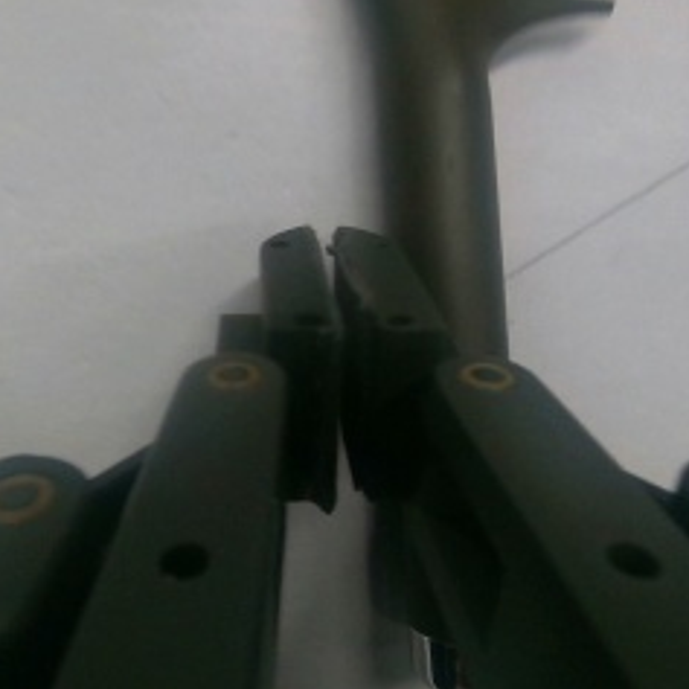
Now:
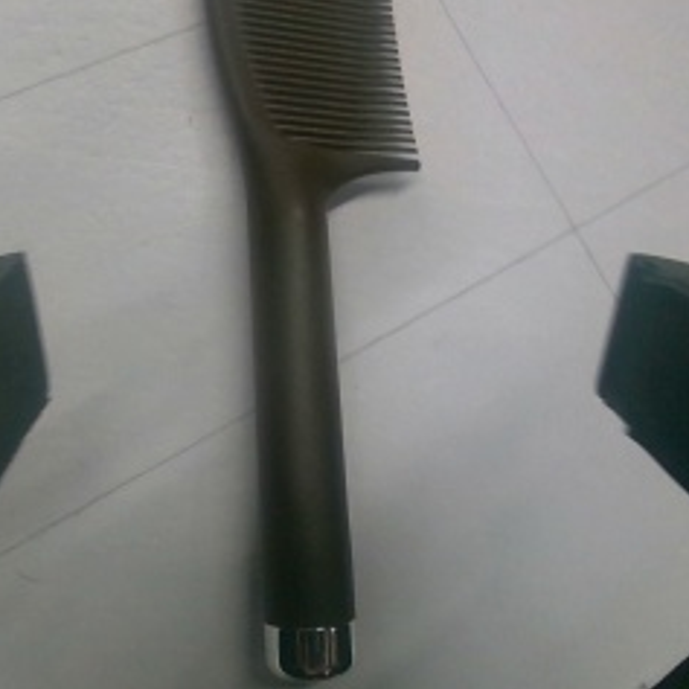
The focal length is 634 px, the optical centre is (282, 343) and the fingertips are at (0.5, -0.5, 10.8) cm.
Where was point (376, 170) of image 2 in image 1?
[554, 13]
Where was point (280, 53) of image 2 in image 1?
out of view
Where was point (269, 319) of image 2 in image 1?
[412, 237]
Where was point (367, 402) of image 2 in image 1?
[526, 338]
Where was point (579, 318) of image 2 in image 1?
out of view
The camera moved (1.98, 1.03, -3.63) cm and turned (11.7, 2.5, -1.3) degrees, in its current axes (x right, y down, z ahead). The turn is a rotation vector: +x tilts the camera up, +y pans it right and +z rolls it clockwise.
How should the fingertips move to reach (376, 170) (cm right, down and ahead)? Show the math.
In image 1: (554, 13)
Lens distortion: small
Corrected for the turn = (554, 13) rotated by (-11.7, -2.5, 1.3) degrees = (508, 173)
Parallax in x = 508 - 376 = 132 px
Pixels from centre = 508 - 282 = 226 px
Depth = (focal length × move right - pixels from centre × move ahead) / parallax = (634 × 1.98 - 226 × (-3.63)) / 132 = (1255.32 - (-820.38)) / 132 = 2075.7 / 132 = 15.7 cm
Right of the camera = (x - centre x) × depth / focal length = (376 - 282) × 15.7 / 634 = 2.3 cm
Down from the camera = (y - centre y) × depth / focal length = (170 - 343) × 15.7 / 634 = -4.3 cm
Offset = (right, down, depth) - fingertips = (2.3, -4.3, 15.7) - (0.5, -0.5, 10.8) = (1.8, -3.8, 4.9) cm
Is that point where the fingertips would close? no
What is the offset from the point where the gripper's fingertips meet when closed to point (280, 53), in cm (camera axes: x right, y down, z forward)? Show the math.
In image 1: out of view, so can't triangulate
Depth ≈ 15.8 cm
Right of the camera = (x - centre x) × depth / focal length = (280 - 282) × 15.8 / 634 = 0.0 cm
Down from the camera = (y - centre y) × depth / focal length = (53 - 343) × 15.8 / 634 = -7.2 cm
Offset = (right, down, depth) - fingertips = (0.0, -7.2, 15.8) - (0.5, -0.5, 10.8) = (-0.5, -6.7, 5.0) cm
Is that point where the fingertips would close? no
